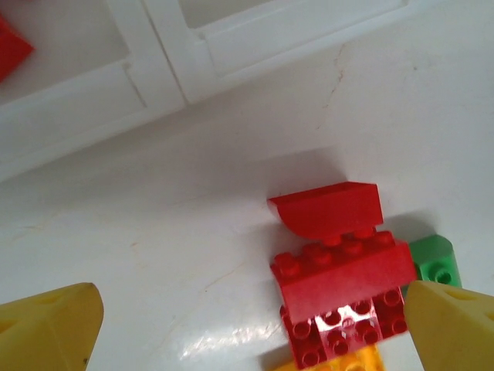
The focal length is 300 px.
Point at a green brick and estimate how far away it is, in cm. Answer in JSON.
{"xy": [433, 254], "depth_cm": 15.2}
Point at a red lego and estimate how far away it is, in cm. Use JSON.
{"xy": [319, 214], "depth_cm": 13.6}
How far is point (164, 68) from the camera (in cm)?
11.5
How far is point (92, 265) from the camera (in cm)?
15.7
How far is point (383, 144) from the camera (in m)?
0.169
